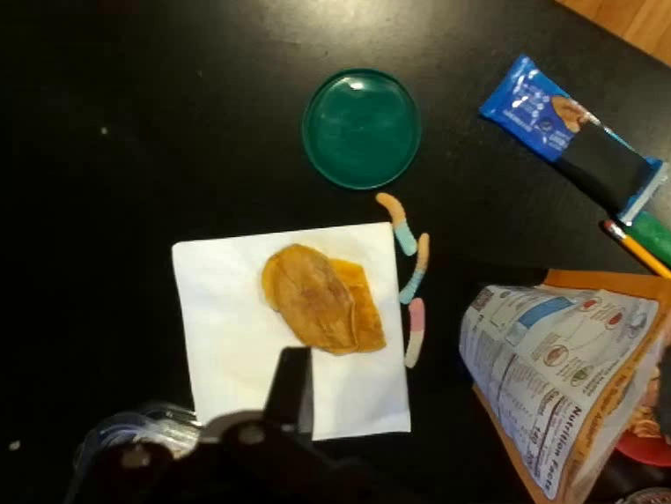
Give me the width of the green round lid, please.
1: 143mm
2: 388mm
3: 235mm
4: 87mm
4
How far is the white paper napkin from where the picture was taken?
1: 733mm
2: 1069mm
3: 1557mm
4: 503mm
4
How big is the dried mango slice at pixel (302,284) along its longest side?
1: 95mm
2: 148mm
1
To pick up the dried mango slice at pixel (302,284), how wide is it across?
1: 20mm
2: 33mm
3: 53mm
3
